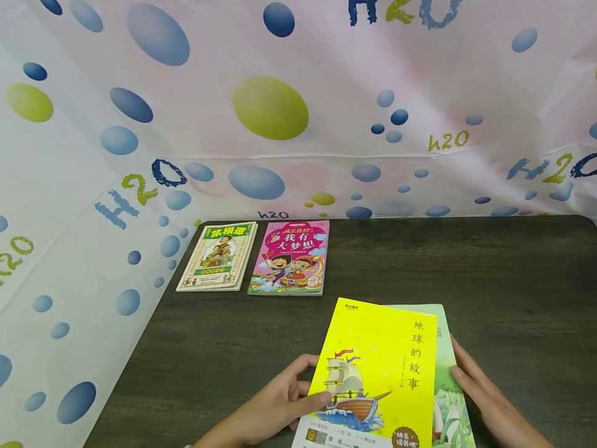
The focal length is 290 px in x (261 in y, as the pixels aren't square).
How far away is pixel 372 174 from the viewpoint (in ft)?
1.93

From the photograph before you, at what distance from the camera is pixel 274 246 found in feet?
2.36

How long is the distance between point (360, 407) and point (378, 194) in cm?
44.9

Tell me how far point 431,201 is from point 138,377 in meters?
0.70

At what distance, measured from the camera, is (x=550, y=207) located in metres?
0.63

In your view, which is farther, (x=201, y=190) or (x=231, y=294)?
(x=201, y=190)

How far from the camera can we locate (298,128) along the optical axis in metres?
0.51

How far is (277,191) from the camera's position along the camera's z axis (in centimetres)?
69.1

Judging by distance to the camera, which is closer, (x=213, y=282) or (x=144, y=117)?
(x=144, y=117)

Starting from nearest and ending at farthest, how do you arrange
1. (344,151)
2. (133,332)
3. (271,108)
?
(271,108), (344,151), (133,332)

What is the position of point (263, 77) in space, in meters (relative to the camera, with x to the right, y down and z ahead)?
(-0.050, -0.239, 0.441)

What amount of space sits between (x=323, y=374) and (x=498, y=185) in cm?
54.4

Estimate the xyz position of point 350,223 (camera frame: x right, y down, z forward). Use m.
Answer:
(0.136, -0.002, 0.751)

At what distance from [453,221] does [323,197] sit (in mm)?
337

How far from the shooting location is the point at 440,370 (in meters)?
0.40

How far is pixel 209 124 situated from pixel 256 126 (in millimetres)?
83

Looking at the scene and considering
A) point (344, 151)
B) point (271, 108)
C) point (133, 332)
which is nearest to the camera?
point (271, 108)

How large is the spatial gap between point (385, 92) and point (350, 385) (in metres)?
0.48

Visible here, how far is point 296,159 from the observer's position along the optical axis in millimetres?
578

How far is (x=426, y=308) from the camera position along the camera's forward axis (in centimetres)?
46.5

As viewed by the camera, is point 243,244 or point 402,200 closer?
point 402,200

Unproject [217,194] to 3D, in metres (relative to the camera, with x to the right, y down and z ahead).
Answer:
(-0.191, -0.079, 0.734)

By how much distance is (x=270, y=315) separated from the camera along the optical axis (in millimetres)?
606
